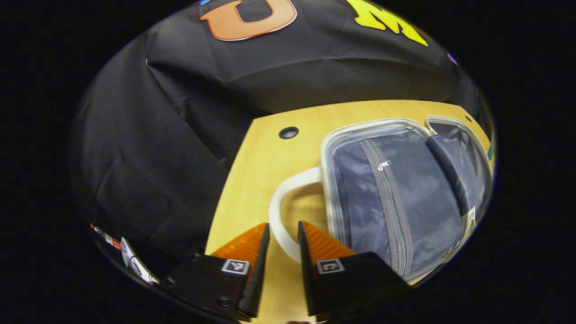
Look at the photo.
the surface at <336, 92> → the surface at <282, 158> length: 29.3 cm.
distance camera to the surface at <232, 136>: 51.0 cm.
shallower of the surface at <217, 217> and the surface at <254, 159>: The surface at <217, 217>.
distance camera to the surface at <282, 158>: 27.4 cm.
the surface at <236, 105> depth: 41.4 cm.
